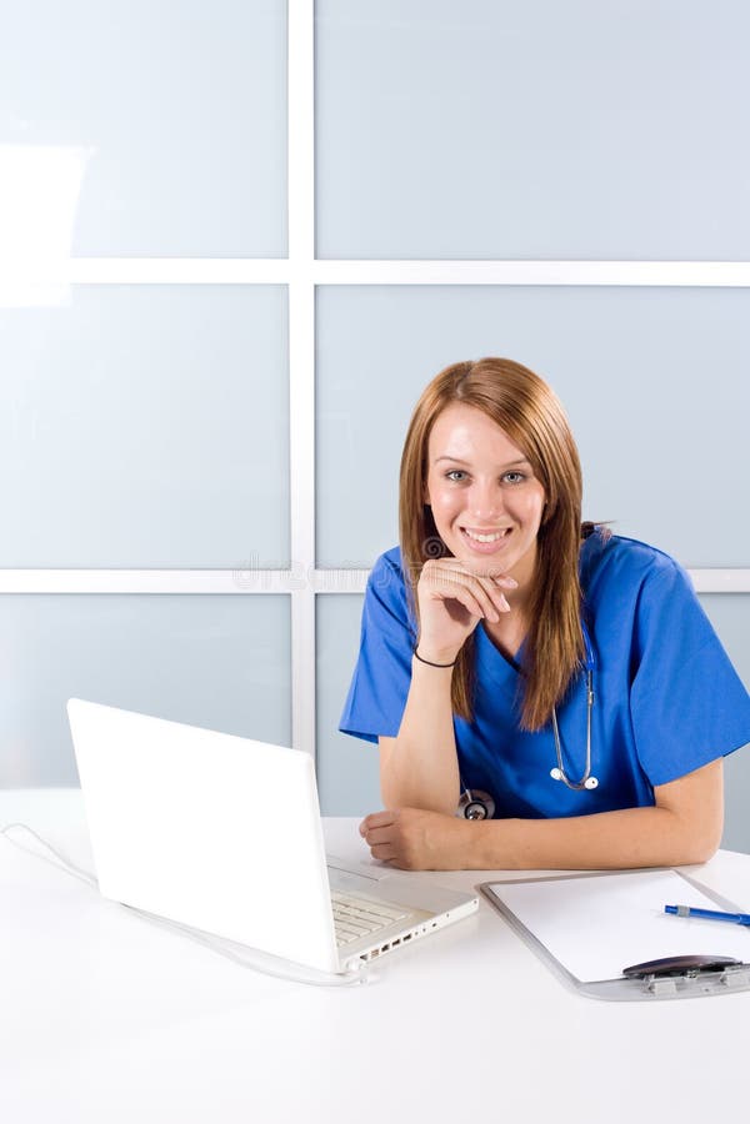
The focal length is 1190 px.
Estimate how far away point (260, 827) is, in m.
1.045
